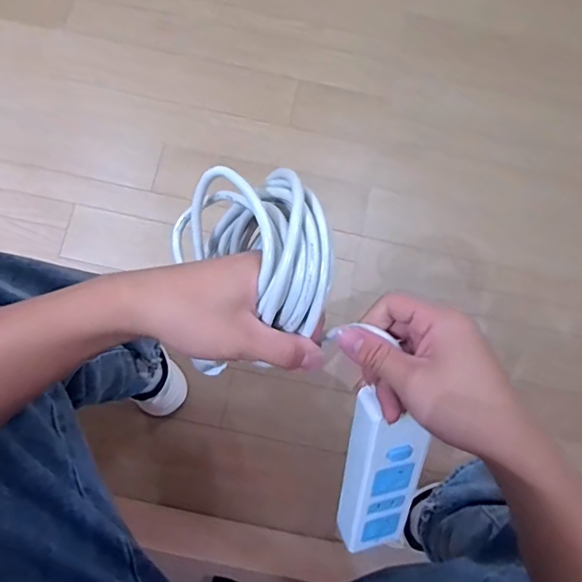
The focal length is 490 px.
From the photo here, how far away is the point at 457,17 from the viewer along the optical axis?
108.0 centimetres

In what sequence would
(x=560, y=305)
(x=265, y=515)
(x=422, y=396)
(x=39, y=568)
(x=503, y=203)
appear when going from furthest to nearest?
(x=503, y=203) → (x=560, y=305) → (x=265, y=515) → (x=39, y=568) → (x=422, y=396)

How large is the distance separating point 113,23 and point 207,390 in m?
0.798

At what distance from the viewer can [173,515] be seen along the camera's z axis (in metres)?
0.845

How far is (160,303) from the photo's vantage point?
29.6 cm

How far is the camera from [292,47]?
1088mm

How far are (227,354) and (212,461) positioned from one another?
633 millimetres

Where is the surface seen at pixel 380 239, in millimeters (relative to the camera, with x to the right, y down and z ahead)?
(174, -100, 948)

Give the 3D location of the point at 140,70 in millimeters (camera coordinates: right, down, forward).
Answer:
(-324, -474, 1049)

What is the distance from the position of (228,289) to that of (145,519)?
68.6cm

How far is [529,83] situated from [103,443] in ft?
3.776

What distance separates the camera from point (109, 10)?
1030 mm

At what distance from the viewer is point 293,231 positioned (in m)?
0.300

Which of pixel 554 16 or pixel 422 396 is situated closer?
pixel 422 396

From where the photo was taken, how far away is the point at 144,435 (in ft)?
2.837

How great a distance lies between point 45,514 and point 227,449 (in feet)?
1.651

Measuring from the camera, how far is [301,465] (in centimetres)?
85.8

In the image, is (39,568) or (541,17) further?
(541,17)

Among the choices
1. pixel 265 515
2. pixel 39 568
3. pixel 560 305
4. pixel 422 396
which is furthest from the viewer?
pixel 560 305

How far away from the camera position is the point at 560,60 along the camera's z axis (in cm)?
106.8

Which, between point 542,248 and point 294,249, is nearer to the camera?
point 294,249

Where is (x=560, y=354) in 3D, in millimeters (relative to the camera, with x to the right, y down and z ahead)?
(524, 124, 944)

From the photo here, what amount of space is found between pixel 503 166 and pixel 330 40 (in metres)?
0.482
